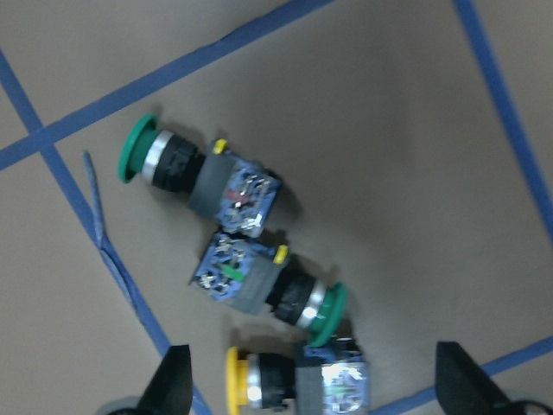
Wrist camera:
To pick up the green cap located at x=141, y=138, how wide is it across (inches)? Answer: 0.4
What distance separates the green cap located at x=141, y=138 from the camera (inches)? Answer: 7.7
Could you tell me how long the green cap located at x=141, y=138 is in the real world (inches)? Answer: 1.4
